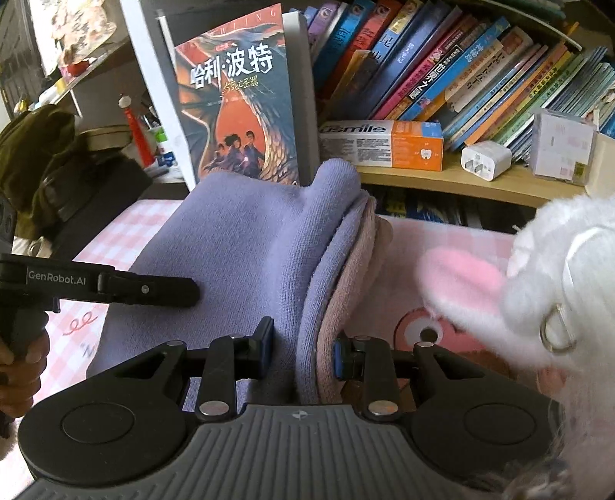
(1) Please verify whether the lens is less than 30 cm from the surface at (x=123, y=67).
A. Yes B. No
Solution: B. No
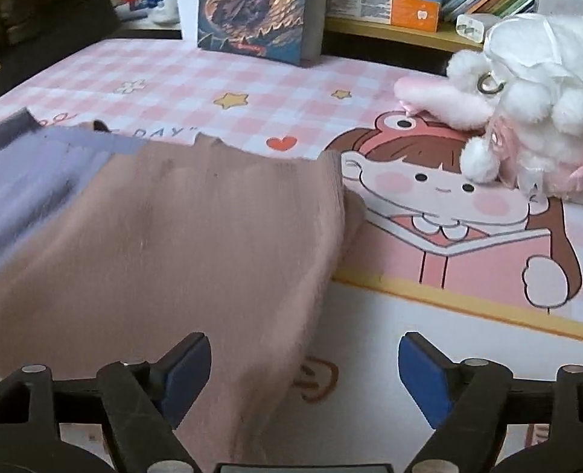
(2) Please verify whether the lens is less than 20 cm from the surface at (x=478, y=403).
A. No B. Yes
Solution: B. Yes
